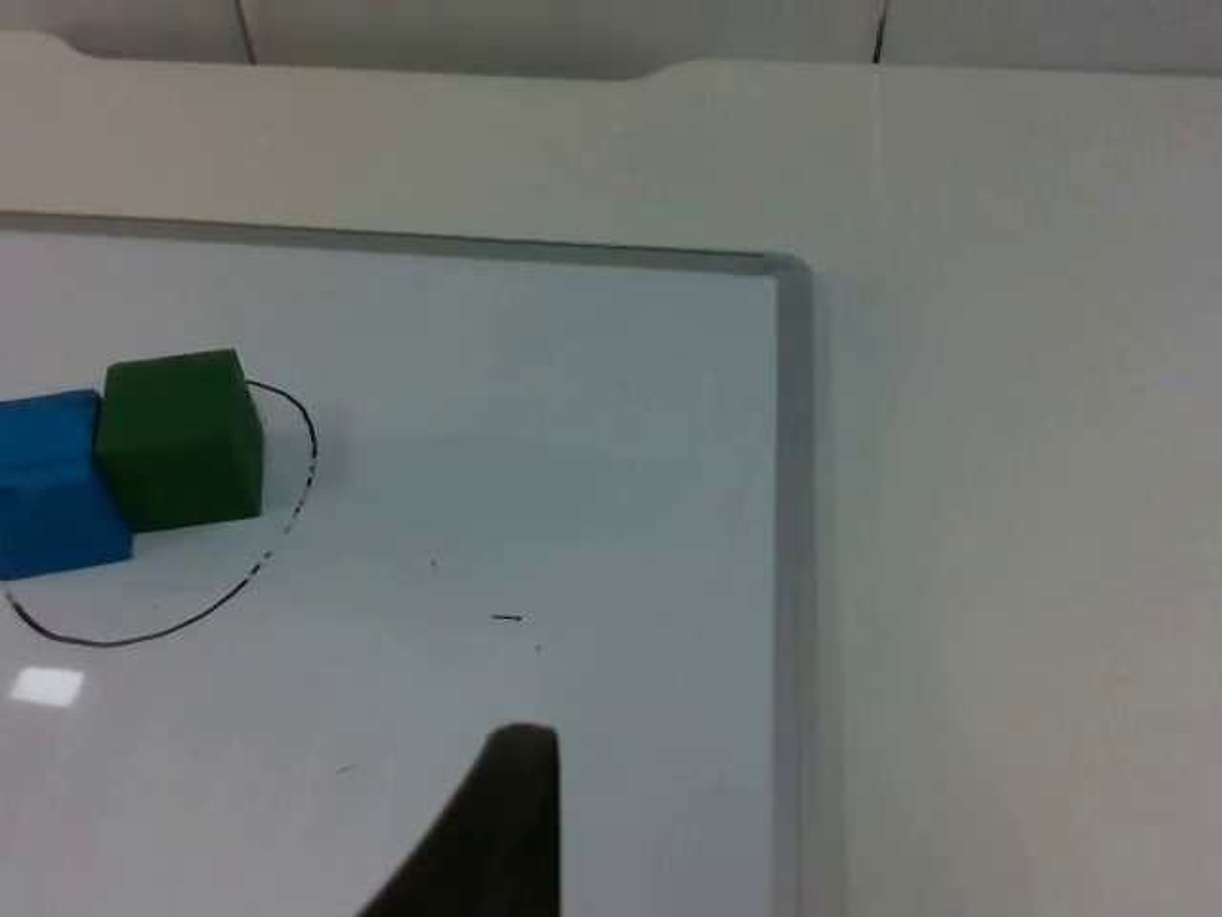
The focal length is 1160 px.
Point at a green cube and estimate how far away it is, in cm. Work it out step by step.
Position in the image: (180, 430)
Endpoints: (167, 357), (190, 524)
Span in pixels = √((190 - 167)² + (524 - 357)²) = 169 px
Actual span ≈ 6.6 cm
Depth = focal length · actual span / span in pixels = 1160 · 6.6 / 169 = 45.3 cm
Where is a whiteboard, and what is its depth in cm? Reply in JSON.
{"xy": [548, 430], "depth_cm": 50.3}
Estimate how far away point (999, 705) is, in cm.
41.5
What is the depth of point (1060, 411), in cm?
51.0
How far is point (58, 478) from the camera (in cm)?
42.0
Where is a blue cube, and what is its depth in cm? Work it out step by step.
Position in the image: (62, 524)
Endpoints: (42, 398), (68, 568)
Span in pixels = √((68 - 42)² + (568 - 398)²) = 172 px
Actual span ≈ 6.5 cm
Depth = focal length · actual span / span in pixels = 1160 · 6.5 / 172 = 43.8 cm
